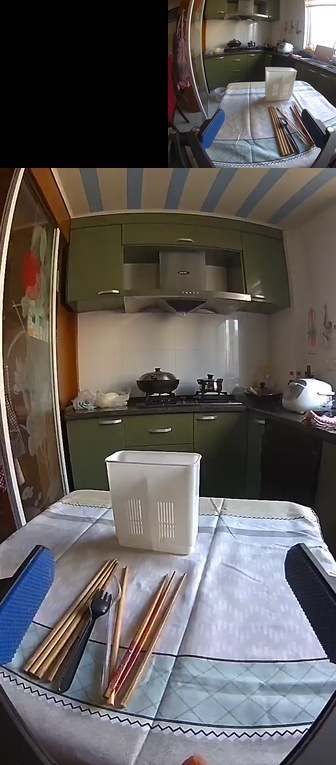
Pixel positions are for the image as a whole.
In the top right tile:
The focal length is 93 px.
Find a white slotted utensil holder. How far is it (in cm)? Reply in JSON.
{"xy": [280, 84], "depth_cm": 41.9}
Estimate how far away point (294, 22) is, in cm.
163.0
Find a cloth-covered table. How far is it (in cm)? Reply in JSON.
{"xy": [241, 105], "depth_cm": 41.1}
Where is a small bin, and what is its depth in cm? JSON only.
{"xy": [219, 94], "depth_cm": 143.2}
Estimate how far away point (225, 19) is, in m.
1.61
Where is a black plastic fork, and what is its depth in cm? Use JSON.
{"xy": [290, 135], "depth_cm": 27.0}
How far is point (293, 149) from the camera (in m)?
0.22
